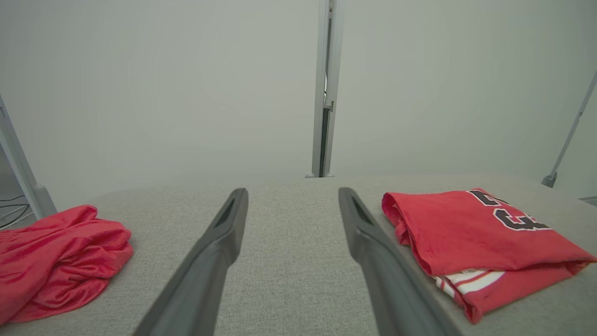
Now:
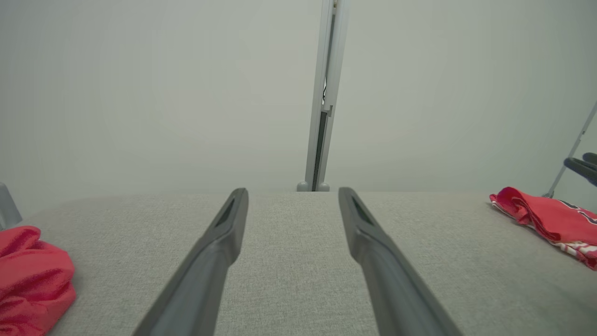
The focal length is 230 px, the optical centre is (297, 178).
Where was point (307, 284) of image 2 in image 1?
[311, 240]
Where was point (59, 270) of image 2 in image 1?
[122, 231]
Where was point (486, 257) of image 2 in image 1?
hidden
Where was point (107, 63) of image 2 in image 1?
[132, 74]
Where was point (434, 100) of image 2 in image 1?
[430, 91]
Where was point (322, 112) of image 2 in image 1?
[325, 108]
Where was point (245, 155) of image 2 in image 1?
[255, 150]
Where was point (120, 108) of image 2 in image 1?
[144, 114]
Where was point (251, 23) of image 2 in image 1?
[256, 31]
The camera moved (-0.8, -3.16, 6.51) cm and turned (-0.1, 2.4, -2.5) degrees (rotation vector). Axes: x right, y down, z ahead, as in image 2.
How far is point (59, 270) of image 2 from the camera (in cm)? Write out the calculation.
Same point in image 1: (122, 231)
Lens distortion: too large to triangulate
Estimated depth ≈ 20.3 cm
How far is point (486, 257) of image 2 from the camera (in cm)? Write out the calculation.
Same point in image 1: hidden, so can't triangulate
Estimated depth ≈ 30.4 cm
